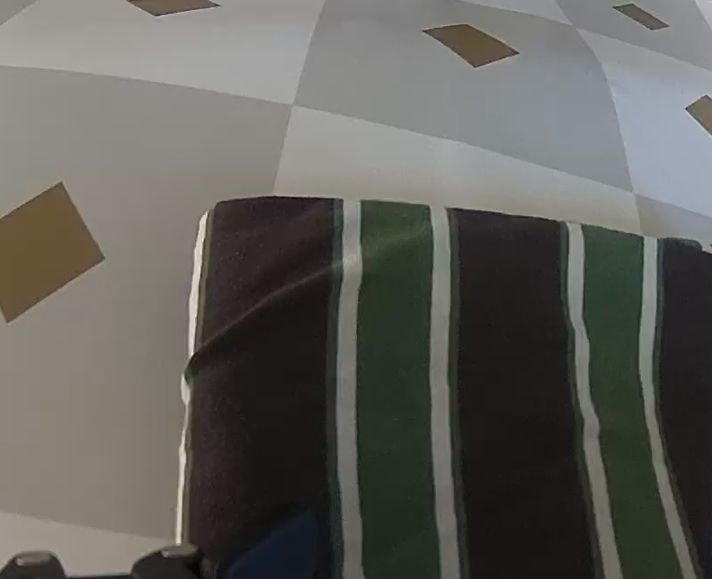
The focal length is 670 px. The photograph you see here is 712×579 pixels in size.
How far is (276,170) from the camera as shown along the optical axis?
276mm

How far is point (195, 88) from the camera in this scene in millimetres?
293

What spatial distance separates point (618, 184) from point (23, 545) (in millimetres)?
307

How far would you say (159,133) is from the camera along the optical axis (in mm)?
274

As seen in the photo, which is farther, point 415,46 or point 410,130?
point 415,46

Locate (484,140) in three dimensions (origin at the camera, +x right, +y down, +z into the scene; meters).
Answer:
(0.060, -0.072, 0.315)

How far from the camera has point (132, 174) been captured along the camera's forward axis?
25.9 centimetres

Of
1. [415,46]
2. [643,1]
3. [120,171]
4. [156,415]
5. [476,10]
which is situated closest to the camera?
[156,415]

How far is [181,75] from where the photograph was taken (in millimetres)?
296

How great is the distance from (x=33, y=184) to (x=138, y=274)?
0.066 meters

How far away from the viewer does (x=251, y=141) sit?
0.282m

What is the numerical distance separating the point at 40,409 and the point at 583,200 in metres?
0.253

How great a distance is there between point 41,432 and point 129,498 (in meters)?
0.036

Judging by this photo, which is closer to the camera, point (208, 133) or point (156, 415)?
point (156, 415)

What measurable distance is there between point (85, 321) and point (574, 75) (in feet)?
0.985

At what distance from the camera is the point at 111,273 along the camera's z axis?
233 mm

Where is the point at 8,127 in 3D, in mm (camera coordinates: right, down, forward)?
(-155, -72, 260)

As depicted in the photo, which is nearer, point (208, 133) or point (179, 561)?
point (179, 561)

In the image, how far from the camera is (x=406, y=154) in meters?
0.298

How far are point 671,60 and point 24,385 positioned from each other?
18.38 inches

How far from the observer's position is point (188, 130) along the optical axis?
0.278 m

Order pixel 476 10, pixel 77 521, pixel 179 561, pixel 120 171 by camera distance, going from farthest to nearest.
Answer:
pixel 476 10, pixel 120 171, pixel 77 521, pixel 179 561

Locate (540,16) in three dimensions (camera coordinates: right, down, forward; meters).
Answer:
(0.128, -0.207, 0.459)
